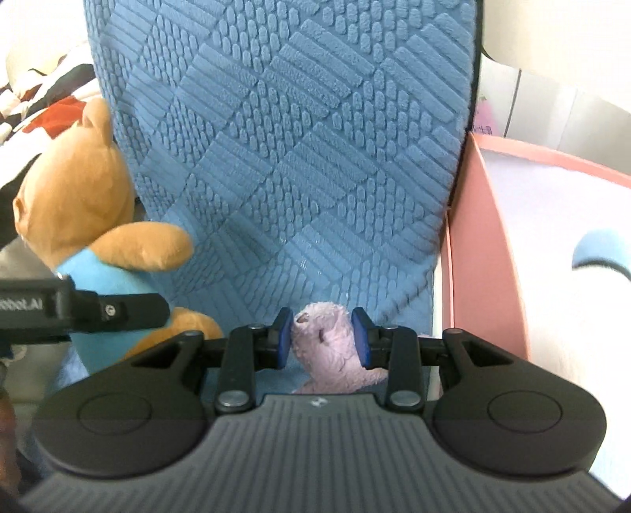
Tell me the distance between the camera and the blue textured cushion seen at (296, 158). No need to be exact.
9 inches.
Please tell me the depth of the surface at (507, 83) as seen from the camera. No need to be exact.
29 inches.
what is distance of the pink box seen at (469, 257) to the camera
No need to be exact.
7 inches.
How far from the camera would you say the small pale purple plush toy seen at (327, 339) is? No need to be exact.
5 inches.
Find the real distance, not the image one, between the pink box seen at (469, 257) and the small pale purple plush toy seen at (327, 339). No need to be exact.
5 inches.
